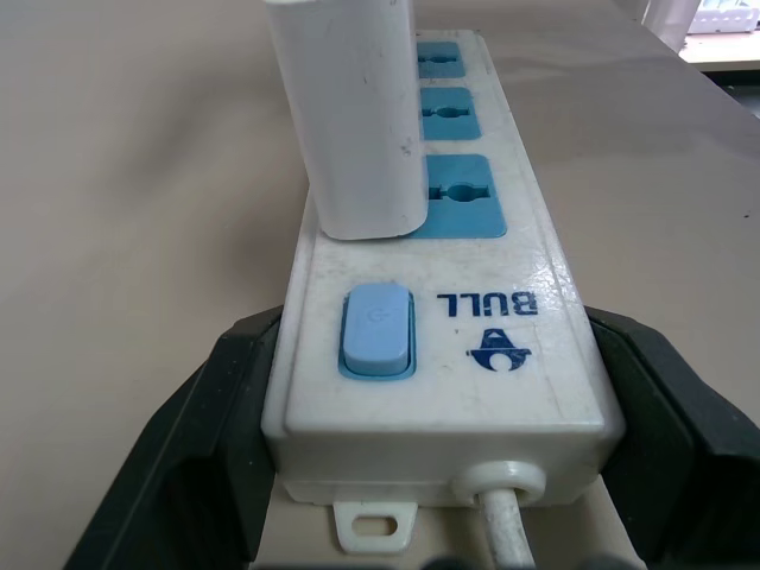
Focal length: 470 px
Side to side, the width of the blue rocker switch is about 1.3 cm.
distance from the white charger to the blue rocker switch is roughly 3.8 cm
